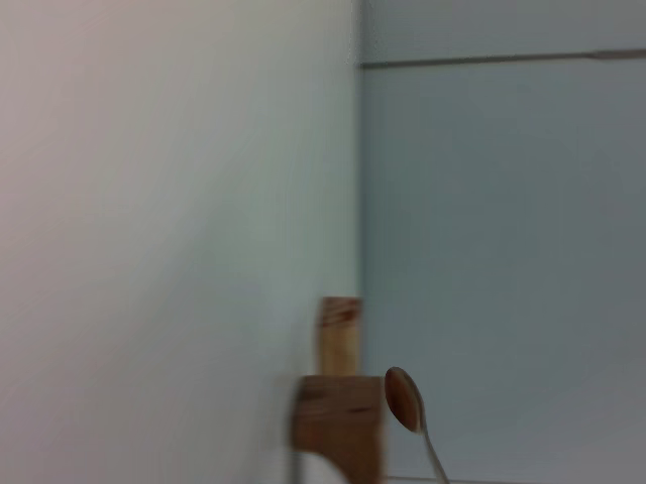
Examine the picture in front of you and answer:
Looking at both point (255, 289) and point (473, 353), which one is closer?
point (255, 289)

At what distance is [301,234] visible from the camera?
0.219 metres

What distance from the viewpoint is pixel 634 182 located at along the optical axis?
446 mm

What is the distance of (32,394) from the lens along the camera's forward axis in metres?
0.062

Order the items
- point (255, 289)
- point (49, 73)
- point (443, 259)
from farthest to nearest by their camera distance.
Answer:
point (443, 259)
point (255, 289)
point (49, 73)

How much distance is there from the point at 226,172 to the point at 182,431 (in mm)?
51

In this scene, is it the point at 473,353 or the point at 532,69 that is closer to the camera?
the point at 532,69

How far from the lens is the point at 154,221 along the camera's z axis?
0.089 meters

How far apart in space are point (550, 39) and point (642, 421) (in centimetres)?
32.8

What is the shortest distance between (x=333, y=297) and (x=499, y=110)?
235 mm

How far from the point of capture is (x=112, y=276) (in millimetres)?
77

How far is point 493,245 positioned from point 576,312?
8.6cm

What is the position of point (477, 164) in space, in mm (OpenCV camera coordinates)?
(120, -60, 459)

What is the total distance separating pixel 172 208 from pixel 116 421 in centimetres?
3.3

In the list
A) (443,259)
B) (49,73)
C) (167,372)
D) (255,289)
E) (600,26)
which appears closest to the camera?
(49,73)

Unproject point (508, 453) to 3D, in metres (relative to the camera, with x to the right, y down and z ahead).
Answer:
(0.173, 0.189, 0.561)

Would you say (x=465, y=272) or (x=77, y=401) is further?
(x=465, y=272)

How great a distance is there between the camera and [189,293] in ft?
0.343

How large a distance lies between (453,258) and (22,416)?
0.451 metres

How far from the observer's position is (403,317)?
0.516 m

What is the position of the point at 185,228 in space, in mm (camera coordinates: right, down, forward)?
(-22, -3, 102)

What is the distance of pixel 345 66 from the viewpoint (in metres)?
0.371

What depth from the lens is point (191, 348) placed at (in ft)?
0.349
